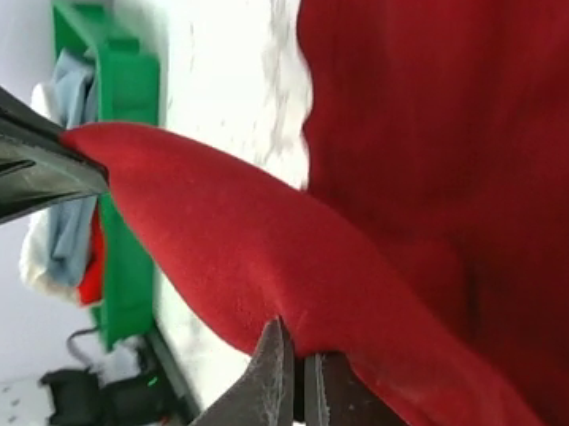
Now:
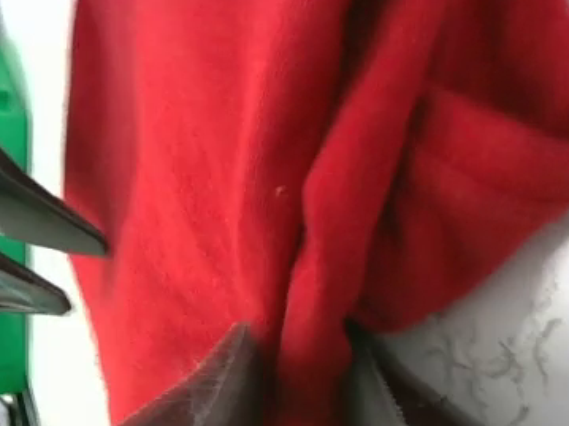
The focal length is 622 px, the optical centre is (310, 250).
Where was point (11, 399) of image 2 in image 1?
[140, 342]
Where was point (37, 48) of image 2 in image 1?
out of view
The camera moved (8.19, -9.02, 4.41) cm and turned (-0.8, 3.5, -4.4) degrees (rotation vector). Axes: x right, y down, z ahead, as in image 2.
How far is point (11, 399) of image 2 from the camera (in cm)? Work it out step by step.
In image 1: (140, 342)
Lens distortion: small
Without the rotation = (140, 342) rotated by (0.8, -3.5, 4.4) degrees = (92, 320)
Disparity in x = 92 - 11 = 81 px
Pixels from centre = 92 - 310 = -218 px
Depth = (focal length * move right - pixels from centre * move ahead) / disparity = (622 * 8.19 - (-218) * 4.41) / 81 = (5094.18 - (-961.38)) / 81 = 6055.56 / 81 = 74.8 cm
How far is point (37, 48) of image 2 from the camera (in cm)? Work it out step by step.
In image 1: out of view, so can't triangulate
Depth ~ 48.5 cm
